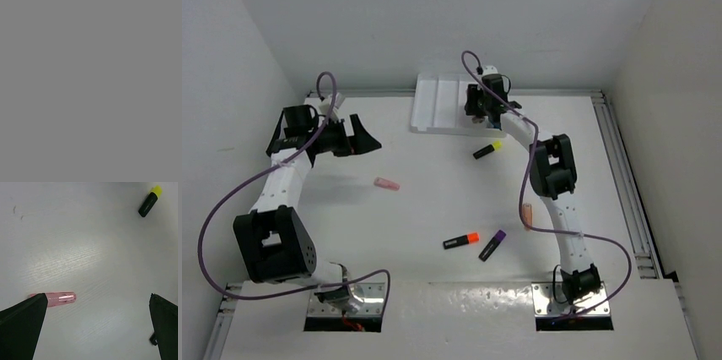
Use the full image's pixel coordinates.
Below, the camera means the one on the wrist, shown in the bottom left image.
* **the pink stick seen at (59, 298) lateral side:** Left
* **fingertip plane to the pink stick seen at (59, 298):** 4 in
